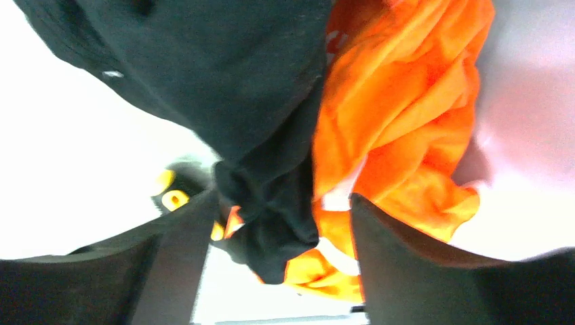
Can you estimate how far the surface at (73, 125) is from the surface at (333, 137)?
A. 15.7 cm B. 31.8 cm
A.
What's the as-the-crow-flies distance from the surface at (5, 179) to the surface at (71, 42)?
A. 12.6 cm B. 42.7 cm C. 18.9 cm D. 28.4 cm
A.
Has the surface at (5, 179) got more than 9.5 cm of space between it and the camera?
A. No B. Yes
B.
